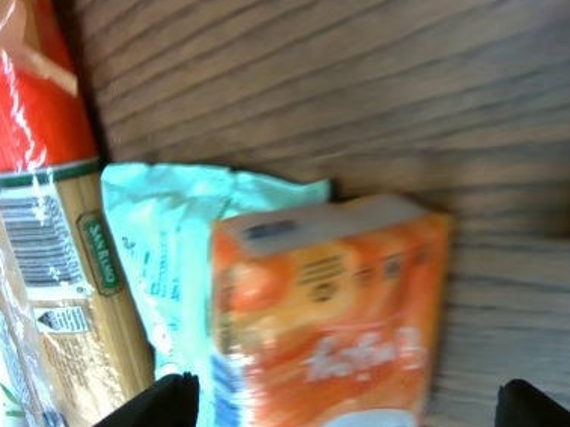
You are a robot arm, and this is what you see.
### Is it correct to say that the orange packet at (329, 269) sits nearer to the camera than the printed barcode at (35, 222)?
Yes

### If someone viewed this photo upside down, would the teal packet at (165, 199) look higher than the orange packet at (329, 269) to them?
No

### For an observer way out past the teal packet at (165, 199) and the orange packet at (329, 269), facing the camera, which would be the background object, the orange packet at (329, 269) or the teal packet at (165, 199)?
The orange packet

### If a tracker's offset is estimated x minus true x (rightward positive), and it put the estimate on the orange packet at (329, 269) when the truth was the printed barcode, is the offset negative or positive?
Positive

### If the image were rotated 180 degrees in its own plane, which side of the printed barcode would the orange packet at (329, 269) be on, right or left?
Left

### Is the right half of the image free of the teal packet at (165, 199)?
Yes

